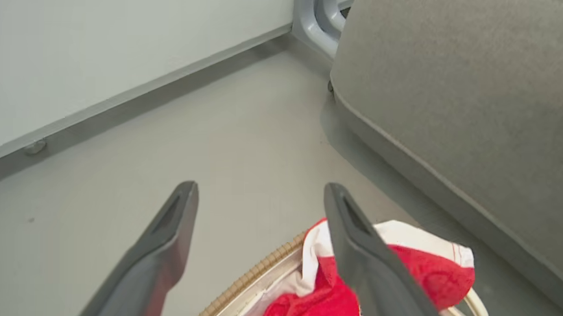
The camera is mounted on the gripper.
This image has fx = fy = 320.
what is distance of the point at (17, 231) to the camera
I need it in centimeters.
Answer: approximately 46 centimeters
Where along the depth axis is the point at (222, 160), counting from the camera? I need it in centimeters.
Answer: approximately 59 centimeters
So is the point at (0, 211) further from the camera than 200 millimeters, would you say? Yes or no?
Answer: yes
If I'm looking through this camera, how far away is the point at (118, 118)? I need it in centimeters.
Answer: approximately 63 centimeters
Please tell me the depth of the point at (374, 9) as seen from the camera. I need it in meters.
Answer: approximately 0.43 meters
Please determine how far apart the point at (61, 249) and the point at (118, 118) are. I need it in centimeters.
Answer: approximately 29 centimeters
